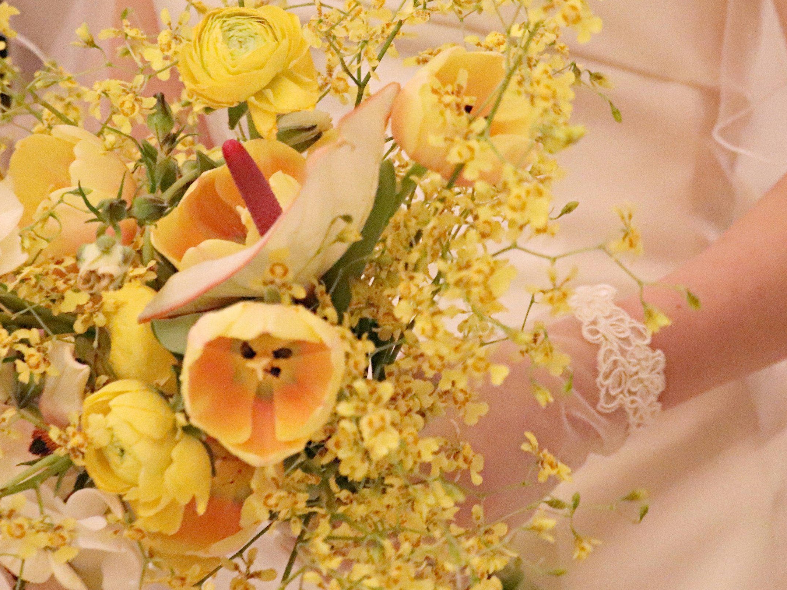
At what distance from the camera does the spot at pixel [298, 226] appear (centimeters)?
48.2
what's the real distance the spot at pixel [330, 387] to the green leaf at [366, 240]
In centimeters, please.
7.2
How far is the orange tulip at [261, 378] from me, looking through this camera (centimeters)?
49.2
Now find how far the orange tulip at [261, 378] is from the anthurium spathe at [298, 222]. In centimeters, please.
5.6
